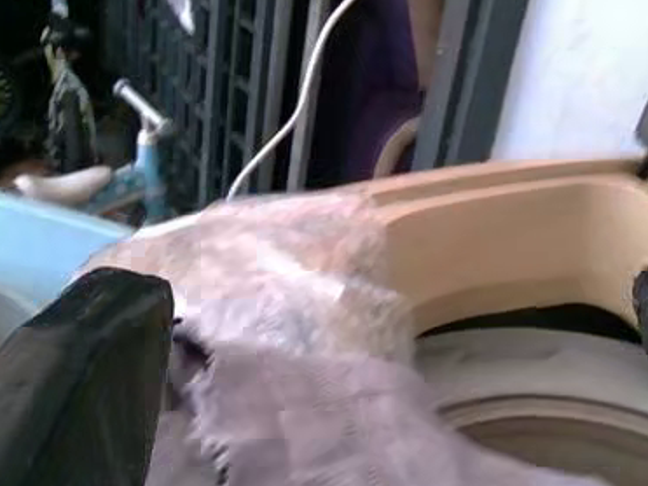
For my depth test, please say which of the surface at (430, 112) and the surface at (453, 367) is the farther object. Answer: surface at (430, 112)
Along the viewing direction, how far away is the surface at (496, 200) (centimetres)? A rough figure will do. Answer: 44
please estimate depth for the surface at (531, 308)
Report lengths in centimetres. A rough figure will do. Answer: 51
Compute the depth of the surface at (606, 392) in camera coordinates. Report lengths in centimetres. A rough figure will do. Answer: 48
